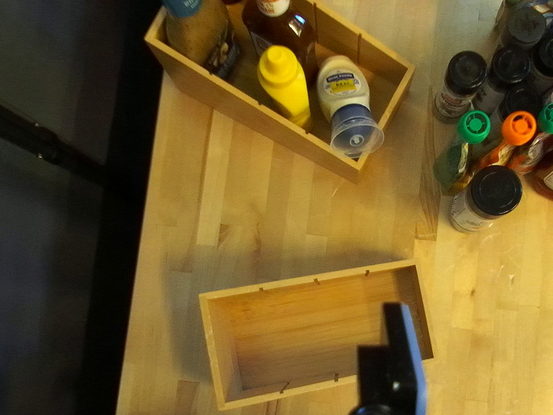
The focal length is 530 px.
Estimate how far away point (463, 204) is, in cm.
60.7
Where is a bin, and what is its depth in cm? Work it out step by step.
Location: (310, 280)
Edge pixels: (208, 353), (425, 315)
Size in the image = sqrt((425 - 208)^2 + (353 - 315)^2) = 220 px
Actual size ≈ 26.3 cm
Distance = focal length * actual size / size in the image = 530 * 26.3 / 220 = 63.4 cm
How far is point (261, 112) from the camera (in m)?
0.612
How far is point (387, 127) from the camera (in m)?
0.666
